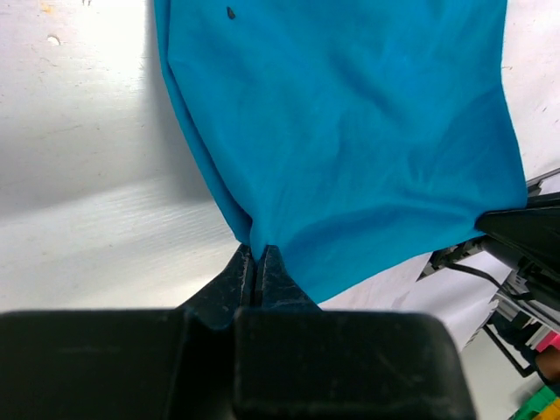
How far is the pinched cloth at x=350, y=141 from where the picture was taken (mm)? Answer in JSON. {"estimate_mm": 200}
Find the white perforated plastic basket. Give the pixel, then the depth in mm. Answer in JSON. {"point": null, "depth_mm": null}
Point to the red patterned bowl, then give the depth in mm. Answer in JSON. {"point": null, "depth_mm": null}
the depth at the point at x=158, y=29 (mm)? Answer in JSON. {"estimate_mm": 137}
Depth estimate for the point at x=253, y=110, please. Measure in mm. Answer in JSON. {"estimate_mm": 169}
